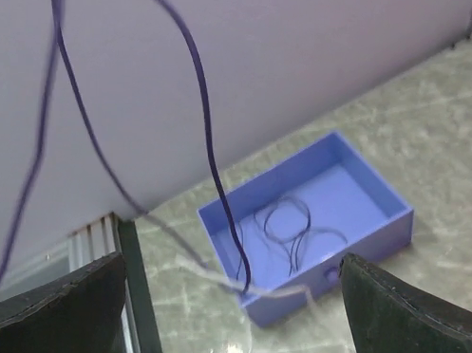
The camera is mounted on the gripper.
What side-to-side motion aligns the claw with the tray @ [381, 232]? Use inches. 6 inches right
How much reach is still needed along the approach axis to get level with the tray @ [381, 232]? Use inches. 7 inches
